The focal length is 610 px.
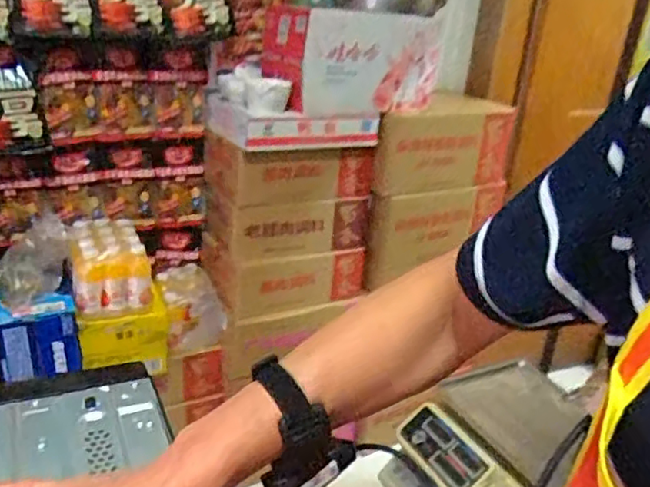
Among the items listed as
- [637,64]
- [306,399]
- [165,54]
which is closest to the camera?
[306,399]

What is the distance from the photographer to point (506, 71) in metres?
1.843

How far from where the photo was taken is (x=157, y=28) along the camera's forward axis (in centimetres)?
141.2

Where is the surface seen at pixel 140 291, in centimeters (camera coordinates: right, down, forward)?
(-42.2, 11.0, 137.7)

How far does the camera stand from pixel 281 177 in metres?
1.489

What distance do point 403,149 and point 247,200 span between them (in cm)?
41.5

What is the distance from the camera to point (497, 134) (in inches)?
68.69

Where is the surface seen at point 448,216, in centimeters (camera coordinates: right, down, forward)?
(34.2, -7.4, 171.6)

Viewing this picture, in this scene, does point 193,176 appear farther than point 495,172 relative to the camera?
No

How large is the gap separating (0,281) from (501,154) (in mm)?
1358

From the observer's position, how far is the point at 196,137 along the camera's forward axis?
1586 mm

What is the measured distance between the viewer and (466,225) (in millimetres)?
1736

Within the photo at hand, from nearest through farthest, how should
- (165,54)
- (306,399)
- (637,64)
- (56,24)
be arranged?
(306,399)
(637,64)
(56,24)
(165,54)

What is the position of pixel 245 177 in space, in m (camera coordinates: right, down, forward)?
(-0.189, -0.157, 1.434)

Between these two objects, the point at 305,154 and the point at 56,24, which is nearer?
the point at 56,24

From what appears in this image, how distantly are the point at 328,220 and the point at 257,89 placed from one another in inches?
15.25

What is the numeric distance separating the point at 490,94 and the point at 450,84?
0.483ft

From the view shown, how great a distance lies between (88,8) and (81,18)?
2.7cm

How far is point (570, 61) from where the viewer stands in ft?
6.464

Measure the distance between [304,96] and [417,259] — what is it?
22.28 inches

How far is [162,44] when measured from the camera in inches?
56.42

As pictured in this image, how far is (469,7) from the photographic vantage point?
185.1 centimetres

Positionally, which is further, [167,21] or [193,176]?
[193,176]
